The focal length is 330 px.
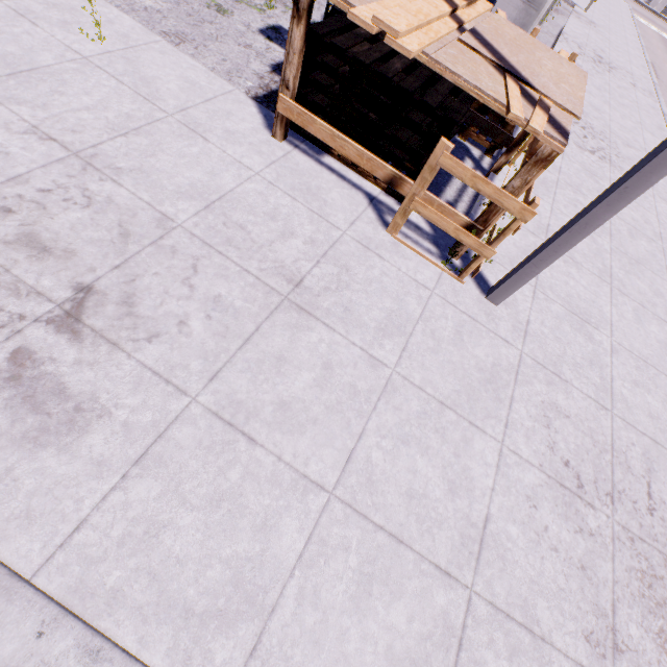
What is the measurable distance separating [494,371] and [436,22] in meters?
3.74

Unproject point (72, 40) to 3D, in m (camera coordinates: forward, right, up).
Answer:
(4.08, -3.20, 3.59)

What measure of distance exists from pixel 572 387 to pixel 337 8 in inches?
282

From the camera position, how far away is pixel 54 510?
6.43ft

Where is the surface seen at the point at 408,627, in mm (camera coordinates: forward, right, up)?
(2225, 497, -1964)

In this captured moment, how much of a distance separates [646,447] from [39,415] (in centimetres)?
572

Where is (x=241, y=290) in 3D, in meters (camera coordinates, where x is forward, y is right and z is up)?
(3.10, -0.86, 0.40)

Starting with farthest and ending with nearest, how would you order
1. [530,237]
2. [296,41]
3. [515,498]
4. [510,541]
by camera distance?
[530,237] > [296,41] > [515,498] > [510,541]

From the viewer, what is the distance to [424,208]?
372 centimetres

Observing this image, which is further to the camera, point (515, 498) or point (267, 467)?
point (515, 498)

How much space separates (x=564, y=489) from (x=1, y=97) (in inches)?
263

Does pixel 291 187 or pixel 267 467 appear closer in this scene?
pixel 267 467

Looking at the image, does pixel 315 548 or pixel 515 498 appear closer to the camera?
pixel 315 548

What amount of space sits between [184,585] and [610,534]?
11.8ft

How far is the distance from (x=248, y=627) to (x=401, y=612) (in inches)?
39.9

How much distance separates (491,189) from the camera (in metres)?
3.26

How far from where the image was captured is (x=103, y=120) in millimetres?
3596

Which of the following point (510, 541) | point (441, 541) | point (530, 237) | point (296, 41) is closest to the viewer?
point (441, 541)

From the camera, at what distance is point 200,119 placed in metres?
4.11

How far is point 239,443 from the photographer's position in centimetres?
245

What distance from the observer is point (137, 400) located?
7.80ft

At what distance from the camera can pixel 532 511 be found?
2.93 metres

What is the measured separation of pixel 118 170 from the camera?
10.9 ft
